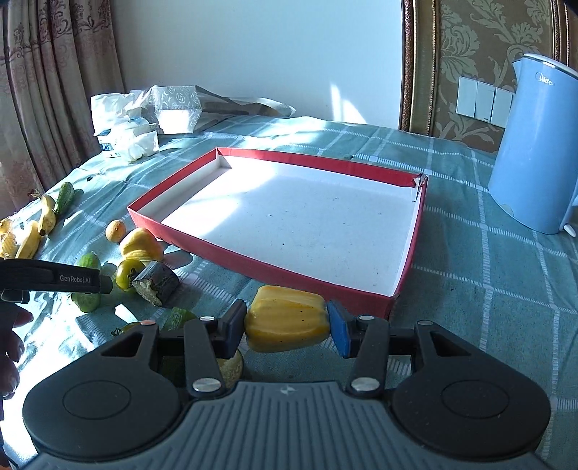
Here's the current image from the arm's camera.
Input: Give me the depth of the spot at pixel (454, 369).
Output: The range from the camera to the spot at pixel (454, 369) is 2.2 inches.
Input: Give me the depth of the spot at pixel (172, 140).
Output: The range from the camera to the spot at pixel (172, 140) is 22.7 inches.
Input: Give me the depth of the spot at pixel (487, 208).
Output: The range from the camera to the spot at pixel (487, 208) is 11.6 inches.
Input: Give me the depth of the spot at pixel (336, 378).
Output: The range from the camera to the spot at pixel (336, 378) is 6.6 inches.
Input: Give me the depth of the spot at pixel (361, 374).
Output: The range from the camera to the spot at pixel (361, 374) is 2.4 inches.
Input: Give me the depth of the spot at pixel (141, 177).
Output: The range from the camera to the spot at pixel (141, 177) is 17.4 inches.
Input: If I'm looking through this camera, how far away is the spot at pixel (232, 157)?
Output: The distance from the camera to the spot at pixel (232, 157) is 16.1 inches.
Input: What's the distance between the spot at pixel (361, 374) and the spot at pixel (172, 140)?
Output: The spot at pixel (361, 374) and the spot at pixel (172, 140) sit about 25.7 inches from each other.
